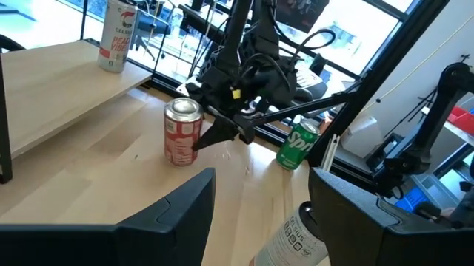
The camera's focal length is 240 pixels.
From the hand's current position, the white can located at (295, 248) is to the right.
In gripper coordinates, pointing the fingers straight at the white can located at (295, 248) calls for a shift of 5 cm right and 15 cm down.
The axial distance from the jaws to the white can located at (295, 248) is 10 cm.
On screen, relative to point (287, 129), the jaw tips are lower.
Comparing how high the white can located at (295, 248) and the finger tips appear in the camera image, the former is lower.
